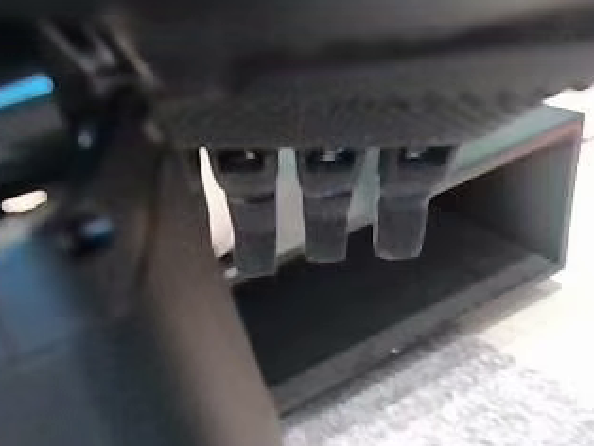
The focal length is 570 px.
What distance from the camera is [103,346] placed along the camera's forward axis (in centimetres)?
6.1

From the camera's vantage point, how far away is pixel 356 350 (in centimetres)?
59.2

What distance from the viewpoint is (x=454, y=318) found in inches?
24.55

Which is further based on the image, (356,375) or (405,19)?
(356,375)

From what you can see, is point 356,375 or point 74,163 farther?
point 356,375

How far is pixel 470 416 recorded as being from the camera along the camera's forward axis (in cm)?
53.7

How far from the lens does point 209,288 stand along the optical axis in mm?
79

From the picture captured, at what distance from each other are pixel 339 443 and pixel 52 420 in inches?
20.37

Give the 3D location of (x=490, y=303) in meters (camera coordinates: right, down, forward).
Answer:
(0.229, 0.097, 0.682)

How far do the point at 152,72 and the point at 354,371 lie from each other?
1.847 ft

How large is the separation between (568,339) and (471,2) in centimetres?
63.1

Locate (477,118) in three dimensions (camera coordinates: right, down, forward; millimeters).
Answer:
(22, -12, 72)

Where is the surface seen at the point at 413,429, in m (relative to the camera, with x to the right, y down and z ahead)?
(0.112, 0.200, 0.535)

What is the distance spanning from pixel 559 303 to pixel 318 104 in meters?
0.672

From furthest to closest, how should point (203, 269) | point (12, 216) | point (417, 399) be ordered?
point (417, 399) → point (203, 269) → point (12, 216)

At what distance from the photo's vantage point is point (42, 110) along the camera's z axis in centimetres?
6.3

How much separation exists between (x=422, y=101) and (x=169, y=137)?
3.1 centimetres

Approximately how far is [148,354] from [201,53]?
0.034 metres

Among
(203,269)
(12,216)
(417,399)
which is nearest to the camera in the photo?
(12,216)

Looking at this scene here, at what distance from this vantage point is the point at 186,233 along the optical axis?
7.5cm

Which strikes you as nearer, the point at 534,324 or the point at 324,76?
the point at 324,76

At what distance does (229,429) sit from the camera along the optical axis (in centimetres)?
7.8

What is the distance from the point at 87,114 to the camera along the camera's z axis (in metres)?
0.065
